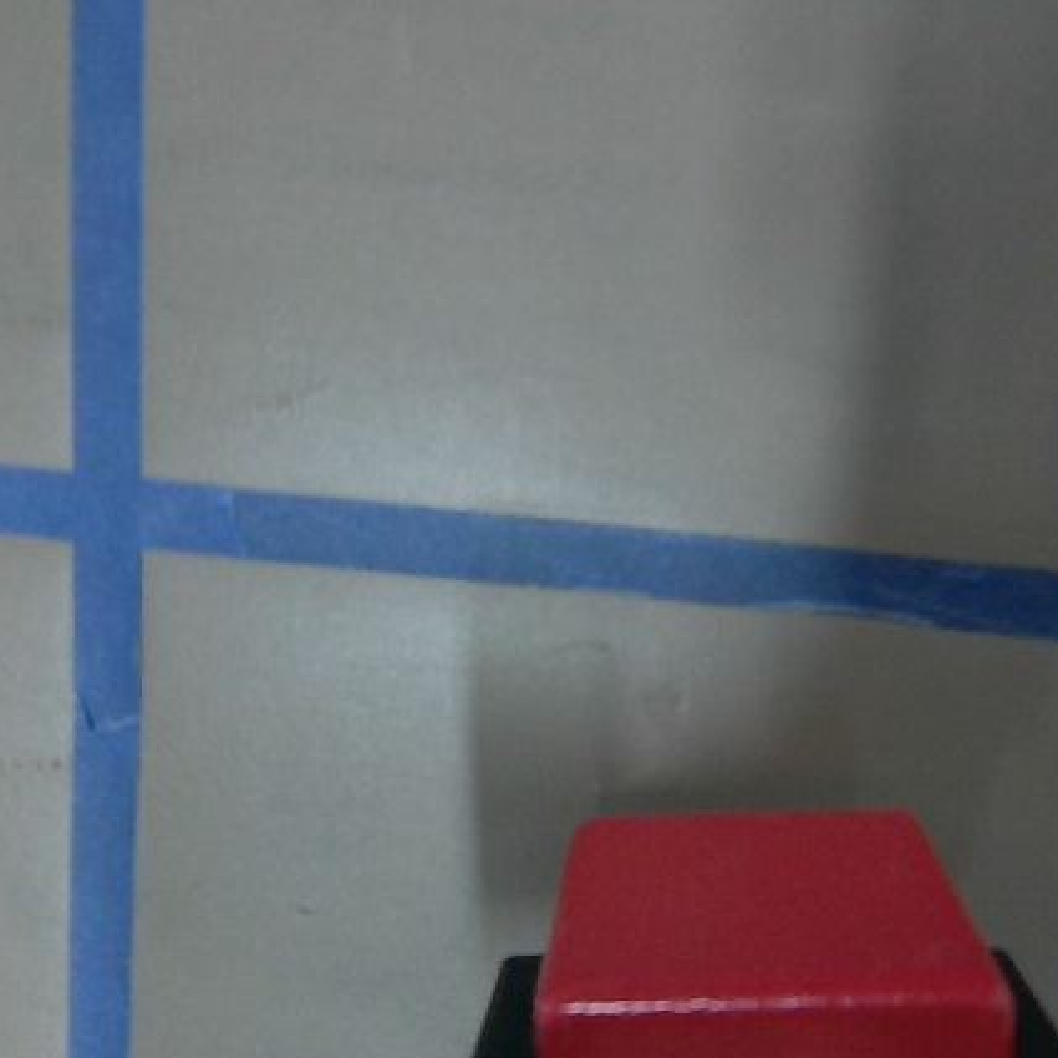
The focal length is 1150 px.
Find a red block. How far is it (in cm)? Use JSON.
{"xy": [772, 1014], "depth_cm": 12.0}
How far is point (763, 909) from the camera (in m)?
0.138
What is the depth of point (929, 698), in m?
0.167
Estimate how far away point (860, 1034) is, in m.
0.120
